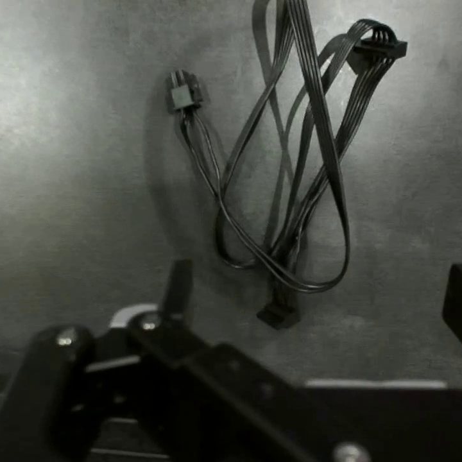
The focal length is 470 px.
How wide does the small connector at <185, 97> measure? (in millimeters) No need to be exact.
19
